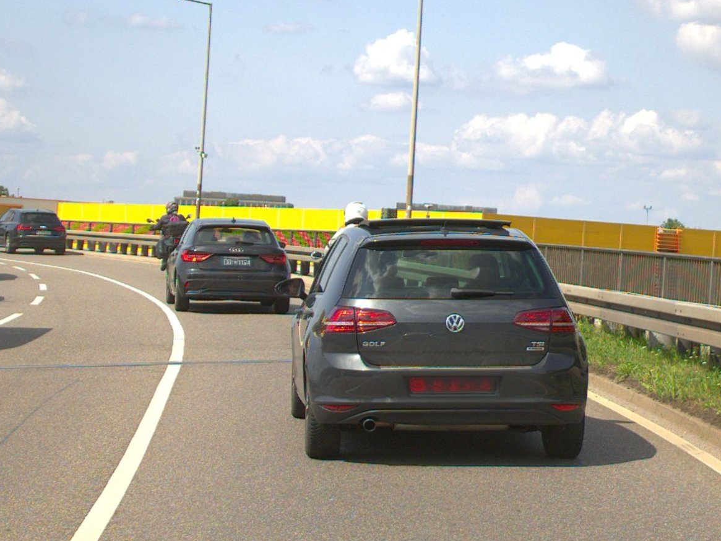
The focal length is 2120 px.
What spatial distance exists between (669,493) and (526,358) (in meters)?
1.11

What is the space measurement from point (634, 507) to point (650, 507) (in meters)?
0.20

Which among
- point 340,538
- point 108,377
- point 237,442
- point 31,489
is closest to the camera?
point 340,538

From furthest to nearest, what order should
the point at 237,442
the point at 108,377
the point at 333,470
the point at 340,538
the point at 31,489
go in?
the point at 108,377, the point at 237,442, the point at 333,470, the point at 31,489, the point at 340,538

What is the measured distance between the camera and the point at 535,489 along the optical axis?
11977mm

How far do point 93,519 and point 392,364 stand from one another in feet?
7.23

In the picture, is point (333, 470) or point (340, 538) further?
point (333, 470)

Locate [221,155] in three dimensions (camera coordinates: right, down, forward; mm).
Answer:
(-4670, -3842, 71119)

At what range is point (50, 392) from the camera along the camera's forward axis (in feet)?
57.6

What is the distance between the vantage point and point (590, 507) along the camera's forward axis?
11.3 meters

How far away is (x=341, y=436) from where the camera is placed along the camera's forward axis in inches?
485

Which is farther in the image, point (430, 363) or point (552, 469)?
point (552, 469)

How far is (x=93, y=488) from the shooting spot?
11770 millimetres

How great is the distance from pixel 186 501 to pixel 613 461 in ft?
9.28

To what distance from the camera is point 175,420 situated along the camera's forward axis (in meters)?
15.5

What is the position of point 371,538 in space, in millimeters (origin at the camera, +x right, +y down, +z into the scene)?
(49, 1254, 10012)

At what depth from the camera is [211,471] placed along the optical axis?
1259 centimetres

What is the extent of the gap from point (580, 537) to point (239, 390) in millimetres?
8167

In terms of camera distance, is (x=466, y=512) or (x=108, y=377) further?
(x=108, y=377)

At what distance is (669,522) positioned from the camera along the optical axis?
1054 cm

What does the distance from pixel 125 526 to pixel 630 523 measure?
97.6 inches

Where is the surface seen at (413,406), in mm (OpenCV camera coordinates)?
(302, 765, 11996)

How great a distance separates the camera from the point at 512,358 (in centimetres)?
1204
